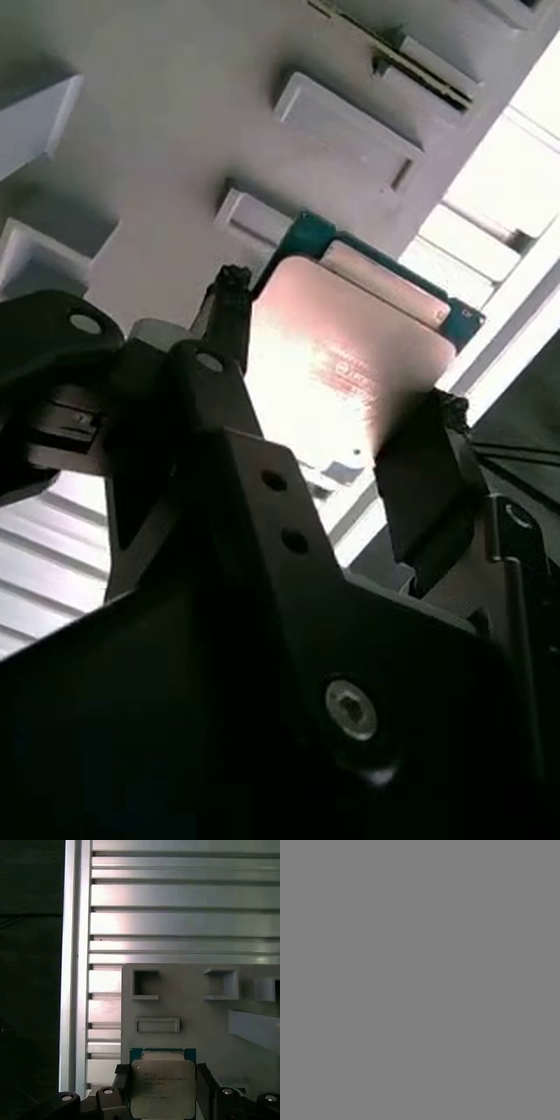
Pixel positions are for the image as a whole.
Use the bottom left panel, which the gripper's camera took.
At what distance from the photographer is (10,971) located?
1.192 metres

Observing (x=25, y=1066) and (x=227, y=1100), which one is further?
(x=25, y=1066)

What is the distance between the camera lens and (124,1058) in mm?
301

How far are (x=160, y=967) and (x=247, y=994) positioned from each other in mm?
121

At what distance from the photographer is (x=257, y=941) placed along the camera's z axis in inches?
12.31

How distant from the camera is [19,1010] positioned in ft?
3.854

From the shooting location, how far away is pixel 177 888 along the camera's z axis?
320mm

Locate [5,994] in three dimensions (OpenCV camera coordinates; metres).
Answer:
(-0.677, 0.075, 1.183)

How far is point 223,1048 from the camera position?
29.8 centimetres

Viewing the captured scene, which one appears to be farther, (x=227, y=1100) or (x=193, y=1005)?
(x=193, y=1005)

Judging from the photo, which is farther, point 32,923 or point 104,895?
point 32,923

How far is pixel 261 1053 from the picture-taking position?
0.971ft

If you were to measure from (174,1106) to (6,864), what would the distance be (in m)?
1.472

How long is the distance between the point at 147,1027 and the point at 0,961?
1.165 metres

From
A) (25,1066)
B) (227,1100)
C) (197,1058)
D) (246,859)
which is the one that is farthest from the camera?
(25,1066)

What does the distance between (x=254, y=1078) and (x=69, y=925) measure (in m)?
0.321

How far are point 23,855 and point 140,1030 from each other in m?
1.329

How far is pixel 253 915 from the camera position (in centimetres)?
31.4

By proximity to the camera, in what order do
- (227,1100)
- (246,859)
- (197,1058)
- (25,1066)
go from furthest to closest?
(25,1066) > (246,859) > (197,1058) > (227,1100)

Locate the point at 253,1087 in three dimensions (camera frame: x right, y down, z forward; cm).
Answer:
(14.9, 14.0, 29.3)

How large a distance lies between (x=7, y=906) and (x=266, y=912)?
1.282 meters

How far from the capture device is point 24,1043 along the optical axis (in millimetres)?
1160

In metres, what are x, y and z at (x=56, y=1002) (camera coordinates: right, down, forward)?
(-0.415, 0.116, 1.172)
